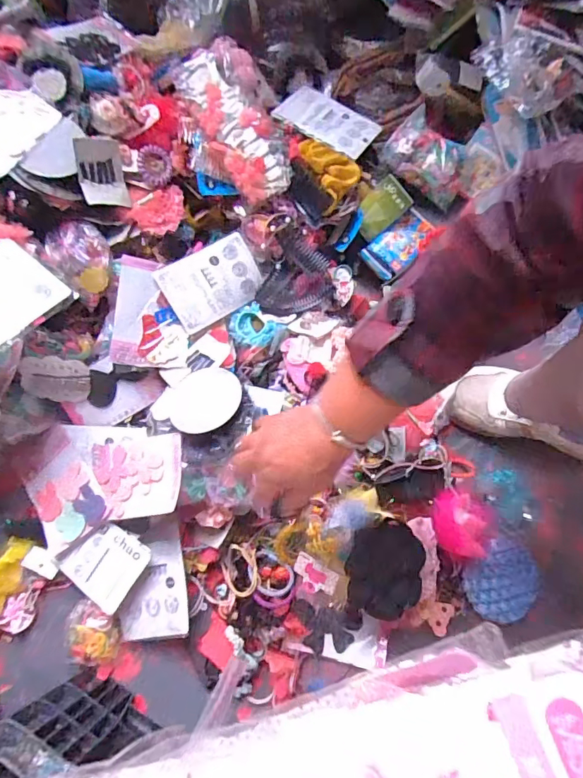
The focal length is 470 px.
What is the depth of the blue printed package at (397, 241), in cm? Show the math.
Edge pixels: (371, 270), (427, 219)
Physical size ~ 11.0 cm
Apparent size = sqrt((427 - 371)**2 + (270 - 219)**2) = 76 px
Depth = focal length * physical size / apparent size = 470 * 11.0 / 76 = 68.0 cm
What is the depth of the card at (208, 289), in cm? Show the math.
Edge pixels: (169, 305), (255, 262)
Physical size ~ 13.6 cm
Apparent size = sqrt((255 - 169)**2 + (305 - 262)**2) = 96 px
Depth = focal length * physical size / apparent size = 470 * 13.6 / 96 = 66.6 cm
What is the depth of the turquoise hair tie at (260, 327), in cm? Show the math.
Edge pixels: (234, 345), (275, 319)
Physical size ~ 6.7 cm
Apparent size = sqrt((275 - 234)**2 + (345 - 319)**2) = 49 px
Depth = focal length * physical size / apparent size = 470 * 6.7 / 49 = 64.3 cm
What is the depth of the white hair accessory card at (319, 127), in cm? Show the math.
Edge pixels: (285, 98), (369, 145)
Physical size ~ 14.1 cm
Apparent size = sqrt((369 - 285)**2 + (145 - 98)**2) = 96 px
Depth = focal length * physical size / apparent size = 470 * 14.1 / 96 = 69.0 cm
